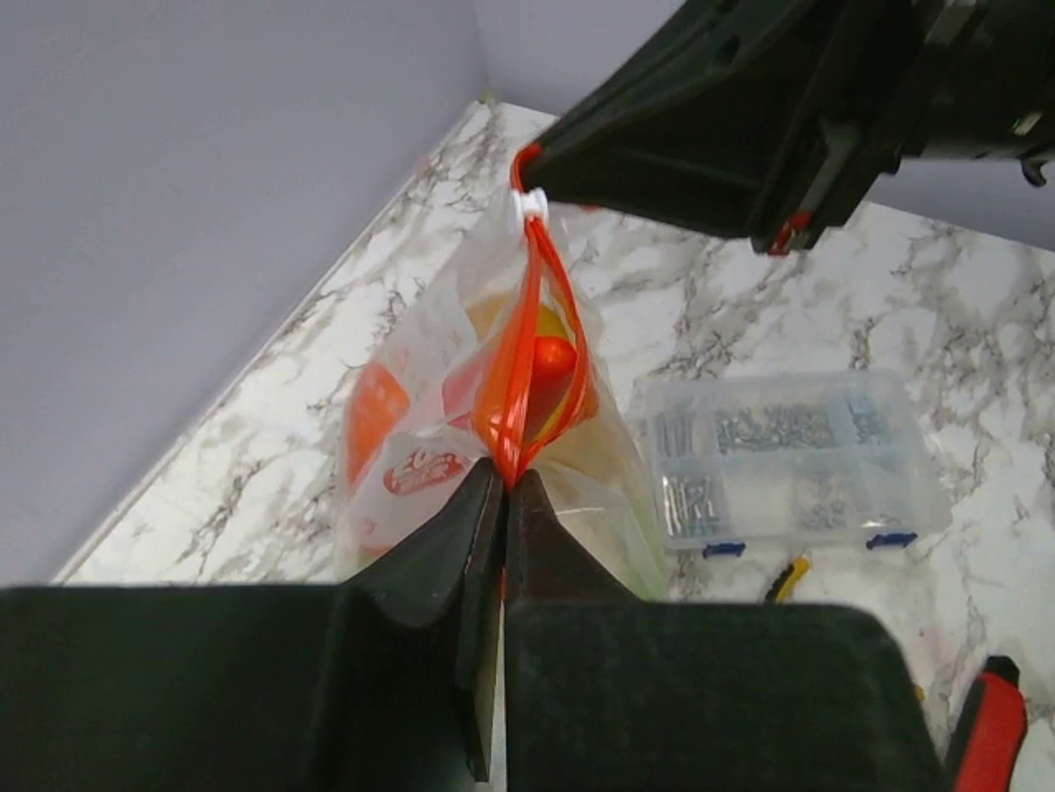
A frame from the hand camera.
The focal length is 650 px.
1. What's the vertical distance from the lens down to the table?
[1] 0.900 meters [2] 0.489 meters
2
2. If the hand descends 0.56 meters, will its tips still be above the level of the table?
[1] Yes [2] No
2
